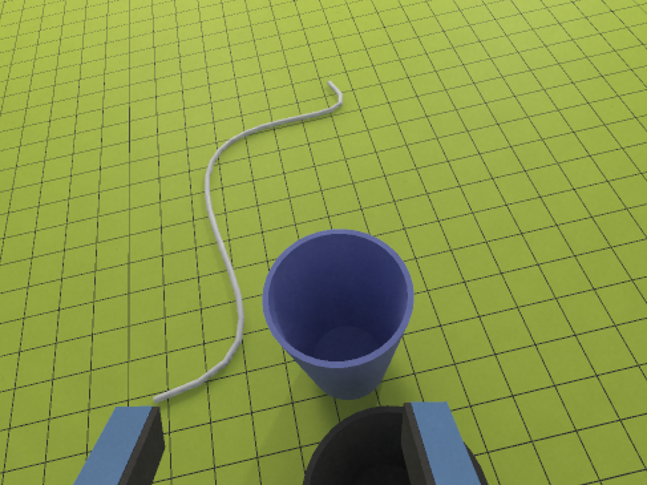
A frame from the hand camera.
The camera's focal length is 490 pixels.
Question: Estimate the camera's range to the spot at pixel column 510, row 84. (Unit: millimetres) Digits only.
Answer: 457

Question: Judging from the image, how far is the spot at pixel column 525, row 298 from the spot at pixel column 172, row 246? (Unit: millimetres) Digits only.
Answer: 275

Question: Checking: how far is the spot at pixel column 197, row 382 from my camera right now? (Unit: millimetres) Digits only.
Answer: 332

